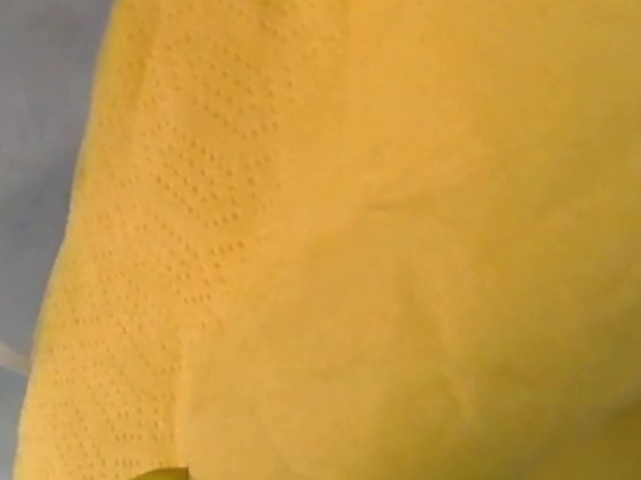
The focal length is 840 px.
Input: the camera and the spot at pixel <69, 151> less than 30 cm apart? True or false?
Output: False
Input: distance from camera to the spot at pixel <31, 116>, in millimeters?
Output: I'd say 492 mm.
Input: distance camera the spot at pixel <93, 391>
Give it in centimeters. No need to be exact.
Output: That's 11 cm.
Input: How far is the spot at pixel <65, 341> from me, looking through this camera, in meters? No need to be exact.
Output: 0.11 m, roughly.
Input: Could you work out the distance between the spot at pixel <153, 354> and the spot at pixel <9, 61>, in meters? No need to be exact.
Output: Somewhere around 0.45 m.
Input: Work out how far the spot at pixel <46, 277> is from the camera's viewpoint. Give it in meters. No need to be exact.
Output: 0.47 m.
